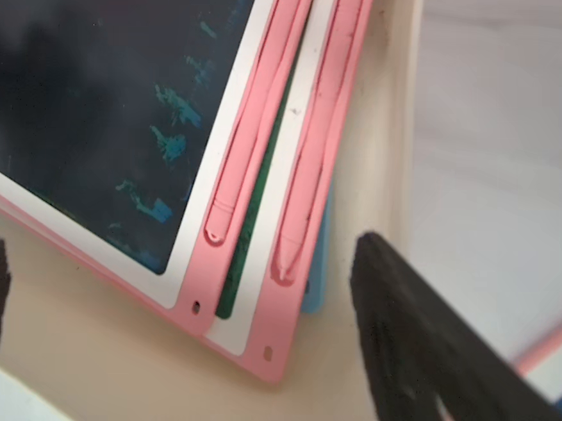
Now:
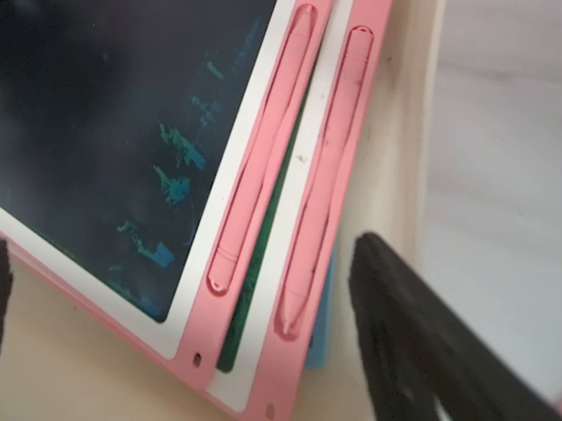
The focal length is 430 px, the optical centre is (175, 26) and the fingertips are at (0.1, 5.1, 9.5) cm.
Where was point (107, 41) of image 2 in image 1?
[101, 9]
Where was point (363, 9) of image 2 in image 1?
out of view
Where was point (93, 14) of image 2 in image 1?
out of view
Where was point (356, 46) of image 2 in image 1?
out of view
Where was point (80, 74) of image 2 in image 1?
[76, 42]
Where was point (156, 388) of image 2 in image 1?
[157, 339]
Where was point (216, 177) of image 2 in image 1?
[211, 133]
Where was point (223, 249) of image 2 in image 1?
[219, 202]
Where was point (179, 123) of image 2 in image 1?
[173, 84]
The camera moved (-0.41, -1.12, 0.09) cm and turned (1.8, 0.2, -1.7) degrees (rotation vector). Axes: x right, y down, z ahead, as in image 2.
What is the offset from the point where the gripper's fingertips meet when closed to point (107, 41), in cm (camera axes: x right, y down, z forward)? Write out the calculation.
Match in image 1: (101, 9)
Lens distortion: small, but non-square pixels can throw off triangulation
Depth ≈ 24.2 cm
Right of the camera = (x - centre x) * depth / focal length = (107 - 175) * 24.2 / 430 = -3.8 cm
Down from the camera = (y - centre y) * depth / focal length = (41 - 26) * 24.2 / 430 = 0.8 cm
From the fingertips = (right, down, depth) - fingertips = (-3.8, 0.8, 24.2) - (0.1, 5.1, 9.5) = (-3.9, -4.3, 14.7) cm
Would the fingertips close on that exact spot? no
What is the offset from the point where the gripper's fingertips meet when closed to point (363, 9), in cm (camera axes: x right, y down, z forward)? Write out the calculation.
Match in image 1: out of view, so can't triangulate
Depth ≈ 19.3 cm
Right of the camera = (x - centre x) * depth / focal length = (363 - 175) * 19.3 / 430 = 8.4 cm
Down from the camera = (y - centre y) * depth / focal length = (9 - 26) * 19.3 / 430 = -0.8 cm
From the fingertips = (right, down, depth) - fingertips = (8.4, -0.8, 19.3) - (0.1, 5.1, 9.5) = (8.3, -5.9, 9.8) cm
Would the fingertips close on that exact spot? no
